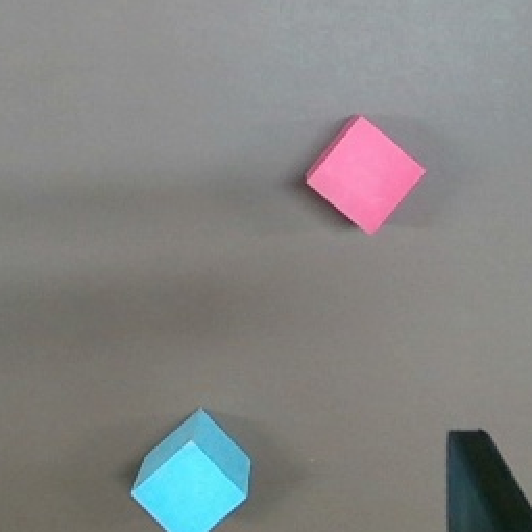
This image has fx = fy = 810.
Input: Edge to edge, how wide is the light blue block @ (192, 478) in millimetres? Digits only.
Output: 78
